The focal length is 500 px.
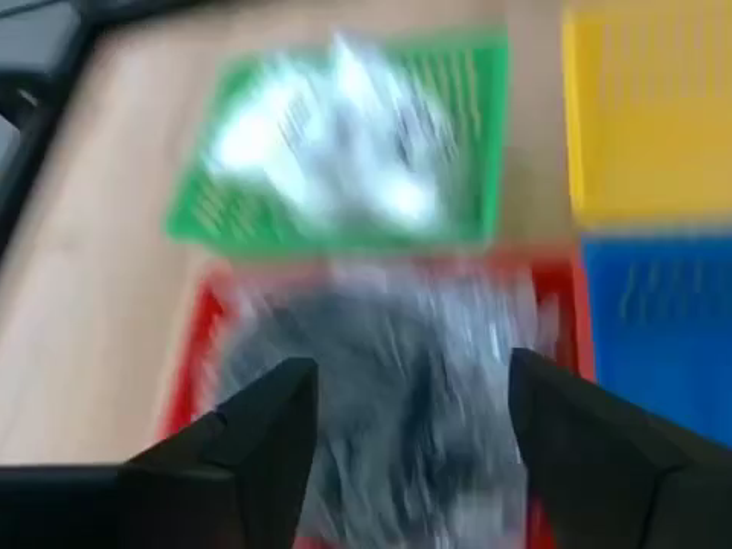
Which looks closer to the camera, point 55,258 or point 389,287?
point 389,287

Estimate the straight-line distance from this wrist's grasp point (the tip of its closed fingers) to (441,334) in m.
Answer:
0.065

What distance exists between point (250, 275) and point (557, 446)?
0.145m

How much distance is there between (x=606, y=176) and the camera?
228 millimetres

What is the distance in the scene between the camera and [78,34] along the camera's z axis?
413mm

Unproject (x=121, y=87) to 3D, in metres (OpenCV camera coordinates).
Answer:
(-0.192, -0.146, 0.385)

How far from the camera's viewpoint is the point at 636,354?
191 millimetres

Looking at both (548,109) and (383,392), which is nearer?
(383,392)

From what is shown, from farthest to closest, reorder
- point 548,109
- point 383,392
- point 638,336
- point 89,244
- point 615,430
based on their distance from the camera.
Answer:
point 89,244 → point 548,109 → point 638,336 → point 383,392 → point 615,430

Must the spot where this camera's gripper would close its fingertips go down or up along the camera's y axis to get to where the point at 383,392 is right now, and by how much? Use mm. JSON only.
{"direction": "down", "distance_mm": 21}

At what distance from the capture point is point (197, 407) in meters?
0.188

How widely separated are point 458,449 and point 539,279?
63 millimetres

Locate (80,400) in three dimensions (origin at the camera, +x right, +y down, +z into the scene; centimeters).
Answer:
(-15.7, 6.9, 26.9)

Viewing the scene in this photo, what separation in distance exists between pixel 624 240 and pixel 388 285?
0.260 feet

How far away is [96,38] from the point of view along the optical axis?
42.3cm

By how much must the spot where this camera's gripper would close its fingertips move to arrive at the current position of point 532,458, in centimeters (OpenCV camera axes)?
(2.2, 1.5, -1.6)

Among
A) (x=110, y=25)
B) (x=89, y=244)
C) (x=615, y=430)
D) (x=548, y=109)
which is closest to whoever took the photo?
(x=615, y=430)

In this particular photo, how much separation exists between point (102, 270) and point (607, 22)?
0.303 m

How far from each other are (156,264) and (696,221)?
269 millimetres

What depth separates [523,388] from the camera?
0.317 feet

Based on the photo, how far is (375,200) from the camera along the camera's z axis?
0.652 feet

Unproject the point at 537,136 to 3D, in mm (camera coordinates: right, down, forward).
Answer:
(87, -70, 252)

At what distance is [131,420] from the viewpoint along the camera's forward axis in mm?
253

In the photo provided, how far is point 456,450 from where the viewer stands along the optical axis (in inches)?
6.40

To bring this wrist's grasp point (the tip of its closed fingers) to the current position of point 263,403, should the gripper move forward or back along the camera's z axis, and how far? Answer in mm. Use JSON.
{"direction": "back", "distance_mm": 31}

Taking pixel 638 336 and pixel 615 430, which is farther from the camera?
pixel 638 336

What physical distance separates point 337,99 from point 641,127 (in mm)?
145
